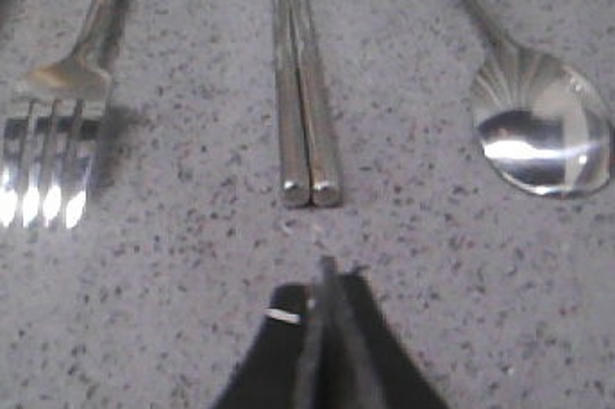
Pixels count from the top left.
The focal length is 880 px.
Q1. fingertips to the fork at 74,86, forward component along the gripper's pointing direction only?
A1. about 11.2 centimeters

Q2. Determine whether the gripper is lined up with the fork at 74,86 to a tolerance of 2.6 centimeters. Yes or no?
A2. no

